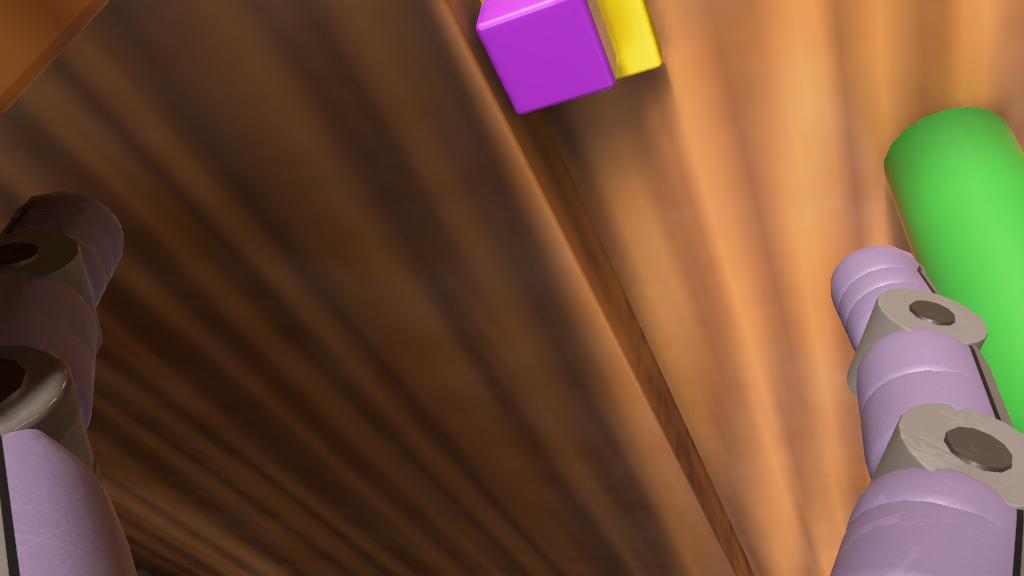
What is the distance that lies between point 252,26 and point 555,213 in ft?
0.395

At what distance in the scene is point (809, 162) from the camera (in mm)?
289

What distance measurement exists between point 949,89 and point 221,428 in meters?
0.399

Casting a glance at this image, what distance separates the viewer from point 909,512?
0.078 m

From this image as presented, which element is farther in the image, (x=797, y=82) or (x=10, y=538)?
(x=797, y=82)

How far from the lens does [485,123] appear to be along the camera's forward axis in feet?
0.796

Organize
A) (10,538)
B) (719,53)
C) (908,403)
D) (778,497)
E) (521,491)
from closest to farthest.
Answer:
(10,538) → (908,403) → (719,53) → (521,491) → (778,497)

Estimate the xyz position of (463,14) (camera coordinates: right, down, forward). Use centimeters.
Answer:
(-1.5, -8.4, 22.3)

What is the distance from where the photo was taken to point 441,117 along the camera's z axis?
24.3 cm

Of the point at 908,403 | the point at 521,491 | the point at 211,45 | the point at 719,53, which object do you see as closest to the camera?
the point at 908,403

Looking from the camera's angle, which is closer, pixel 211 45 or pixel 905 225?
pixel 211 45

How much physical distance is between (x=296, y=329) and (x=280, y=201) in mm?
83

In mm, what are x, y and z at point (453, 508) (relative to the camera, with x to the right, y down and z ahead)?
(-39, 145, 478)

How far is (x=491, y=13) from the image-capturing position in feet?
0.729

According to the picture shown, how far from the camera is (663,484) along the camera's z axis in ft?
1.386

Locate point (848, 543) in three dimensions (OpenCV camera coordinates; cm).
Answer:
(3.7, 2.8, 8.0)

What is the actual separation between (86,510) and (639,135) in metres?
0.250

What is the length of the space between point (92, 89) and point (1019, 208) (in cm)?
30.7

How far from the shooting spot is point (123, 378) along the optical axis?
1.296 ft

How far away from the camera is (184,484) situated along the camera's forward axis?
1.623 feet

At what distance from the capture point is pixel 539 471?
1.399 ft

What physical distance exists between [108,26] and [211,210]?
0.079 m
